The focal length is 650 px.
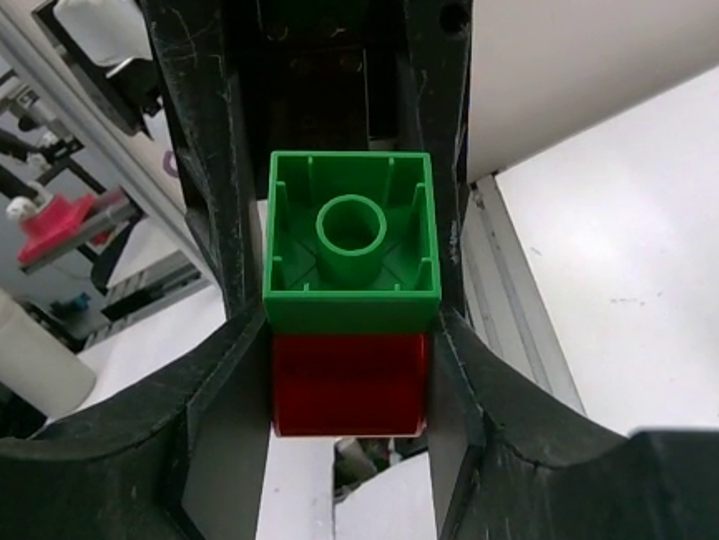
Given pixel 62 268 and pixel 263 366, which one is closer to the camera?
pixel 263 366

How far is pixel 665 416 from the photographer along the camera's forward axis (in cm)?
44.8

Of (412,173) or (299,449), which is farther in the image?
(299,449)

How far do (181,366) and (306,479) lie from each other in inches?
20.51

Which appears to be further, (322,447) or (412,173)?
(322,447)

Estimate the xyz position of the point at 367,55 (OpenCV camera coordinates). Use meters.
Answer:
(0.003, -0.064, 0.192)

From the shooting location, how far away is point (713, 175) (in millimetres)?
576

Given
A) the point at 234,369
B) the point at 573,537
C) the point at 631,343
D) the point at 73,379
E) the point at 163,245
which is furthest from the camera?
the point at 163,245

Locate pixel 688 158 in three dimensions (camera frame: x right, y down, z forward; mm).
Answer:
(316, -107, 609)

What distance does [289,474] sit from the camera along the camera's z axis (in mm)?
606

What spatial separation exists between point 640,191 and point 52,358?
74.6 centimetres

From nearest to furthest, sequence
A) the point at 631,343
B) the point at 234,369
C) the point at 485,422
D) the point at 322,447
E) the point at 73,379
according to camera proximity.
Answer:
1. the point at 485,422
2. the point at 234,369
3. the point at 631,343
4. the point at 322,447
5. the point at 73,379

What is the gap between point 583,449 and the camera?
0.039 metres

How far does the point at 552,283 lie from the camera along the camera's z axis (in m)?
0.595

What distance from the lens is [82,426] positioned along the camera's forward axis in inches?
3.00

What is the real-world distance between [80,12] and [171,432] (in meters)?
0.442

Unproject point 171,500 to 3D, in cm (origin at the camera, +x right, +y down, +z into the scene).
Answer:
(-2.0, 2.5, 7.2)

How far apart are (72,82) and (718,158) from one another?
67.3 centimetres

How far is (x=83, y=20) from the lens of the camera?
1.448 ft

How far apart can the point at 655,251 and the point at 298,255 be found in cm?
50.0

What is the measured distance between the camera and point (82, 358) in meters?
0.997

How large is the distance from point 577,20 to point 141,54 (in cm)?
50.0

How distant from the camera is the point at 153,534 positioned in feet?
0.221
